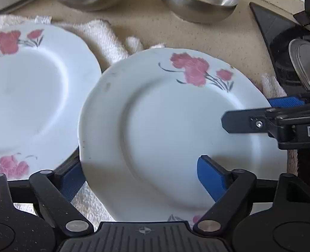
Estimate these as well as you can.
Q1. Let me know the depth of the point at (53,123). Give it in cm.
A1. The depth is 16.2 cm.

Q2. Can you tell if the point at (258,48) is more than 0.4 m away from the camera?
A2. no

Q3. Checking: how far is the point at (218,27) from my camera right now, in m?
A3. I'd estimate 0.289 m.

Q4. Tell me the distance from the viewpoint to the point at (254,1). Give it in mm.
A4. 373 mm from the camera.

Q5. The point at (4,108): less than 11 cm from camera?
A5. no

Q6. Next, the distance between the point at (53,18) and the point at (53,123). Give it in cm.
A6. Around 15.1 cm.

